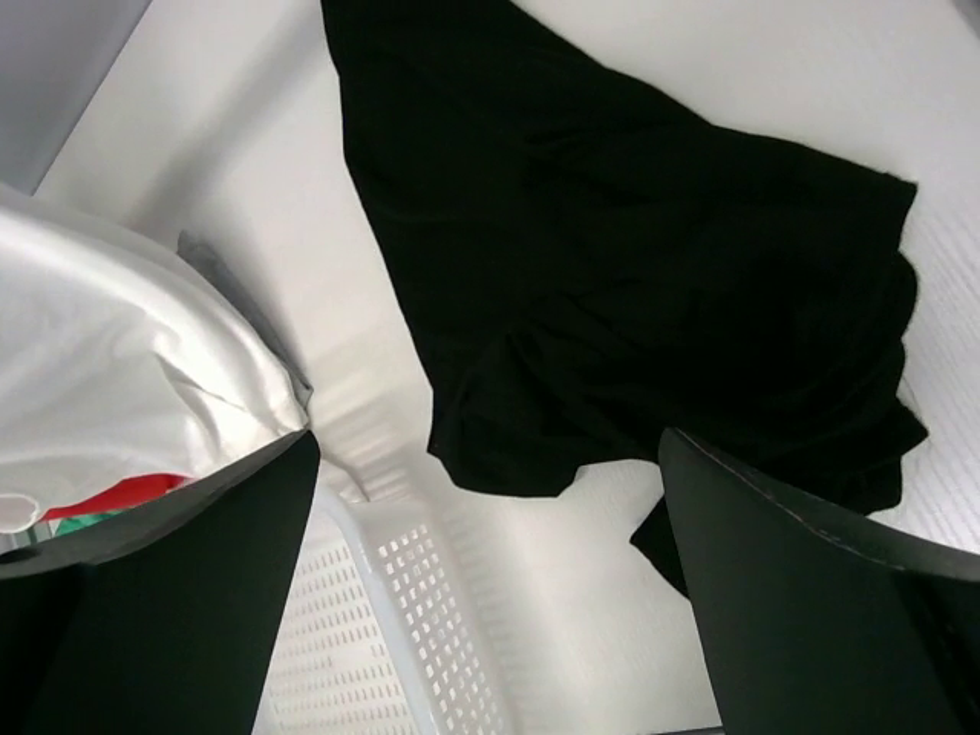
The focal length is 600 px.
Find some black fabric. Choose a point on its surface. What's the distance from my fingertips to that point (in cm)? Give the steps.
Where the fingertips would meet: pixel (486, 446), depth ≈ 14.9 cm
Black fabric: pixel (617, 268), depth ≈ 31.8 cm
Ahead = object depth - fingertip depth = 31.8 - 14.9 = 16.9 cm
Right of the fingertips ≈ 6.8 cm
Down from the fingertips ≈ -7.4 cm
Total distance = √(ahead² + right² + down²) = √(16.9² + 6.8² + (-7.4)²) = 19.7 cm
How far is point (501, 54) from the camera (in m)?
0.343
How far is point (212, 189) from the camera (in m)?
0.523
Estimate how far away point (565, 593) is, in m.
0.372
